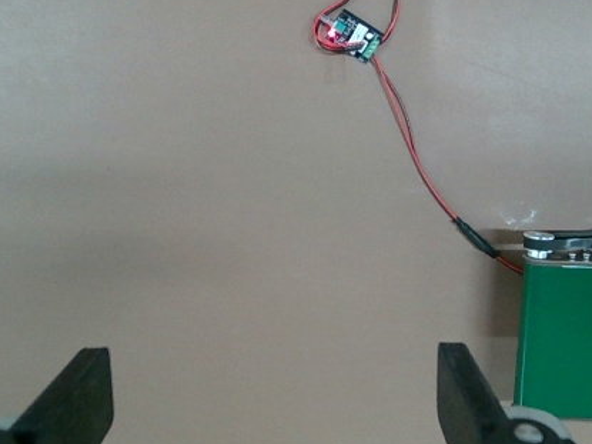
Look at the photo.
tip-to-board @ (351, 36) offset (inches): right 1.9; up 5.5; forward 15.9
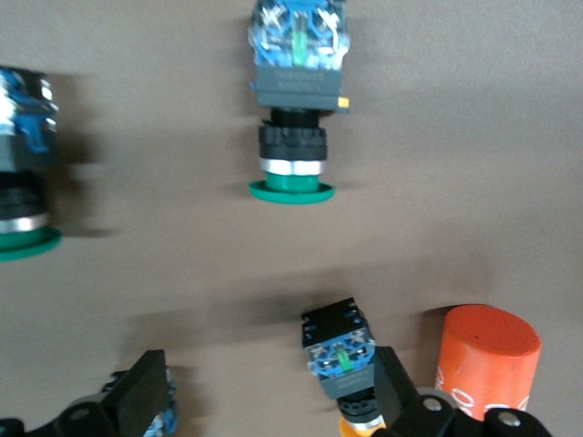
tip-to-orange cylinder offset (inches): right 4.1; down 0.4; forward 0.3
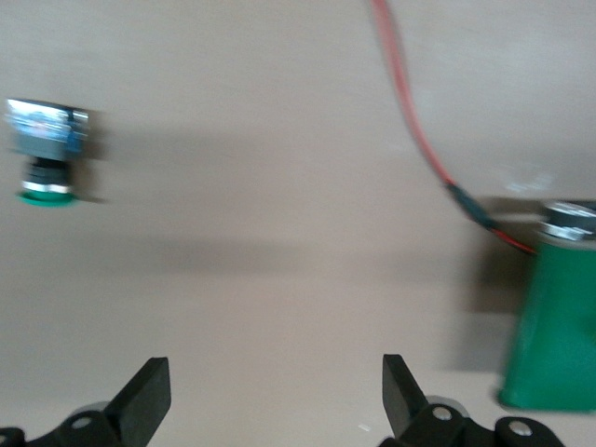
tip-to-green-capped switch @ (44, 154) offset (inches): left 7.2; up 4.2; forward 4.5
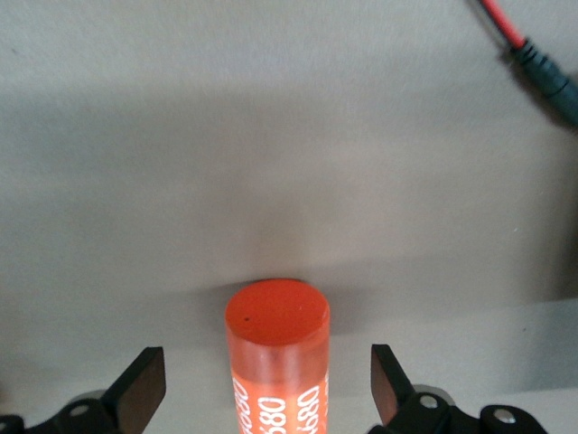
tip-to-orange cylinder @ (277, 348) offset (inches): right 0.2; up 0.5; back 0.9
